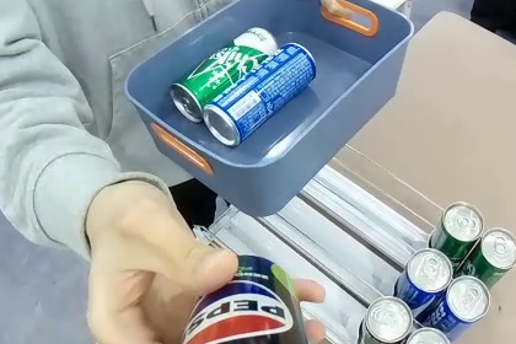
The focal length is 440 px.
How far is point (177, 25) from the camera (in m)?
0.496
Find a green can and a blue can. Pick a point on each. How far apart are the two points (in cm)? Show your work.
Green can: at (219, 70), depth ≈ 45.0 cm
Blue can: at (259, 92), depth ≈ 43.4 cm
Gap in the image plane ≈ 5.3 cm
Depth gap = 45.0 − 43.4 = 1.6 cm
Distance = √(gap in the image plane² + depth gap²) = √(5.3² + 1.6²) = 5.5 cm
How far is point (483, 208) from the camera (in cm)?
62.8
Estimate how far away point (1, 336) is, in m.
1.584
